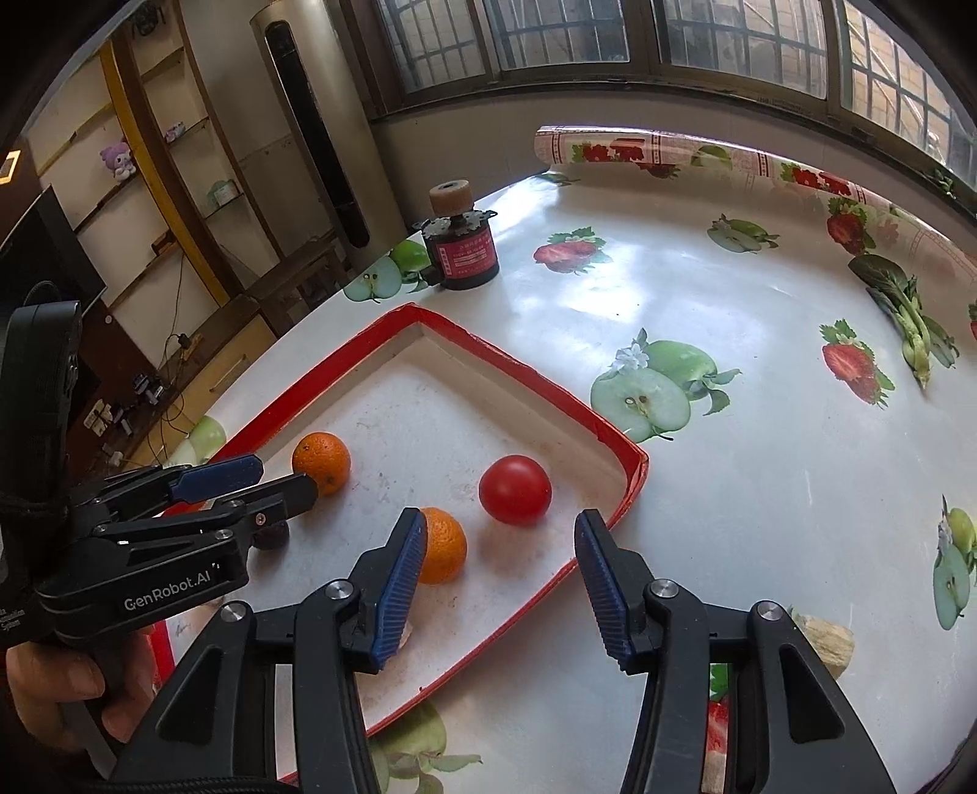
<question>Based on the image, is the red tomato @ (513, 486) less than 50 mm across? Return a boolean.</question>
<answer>true</answer>
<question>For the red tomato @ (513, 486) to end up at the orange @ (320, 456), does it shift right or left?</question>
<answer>left</answer>
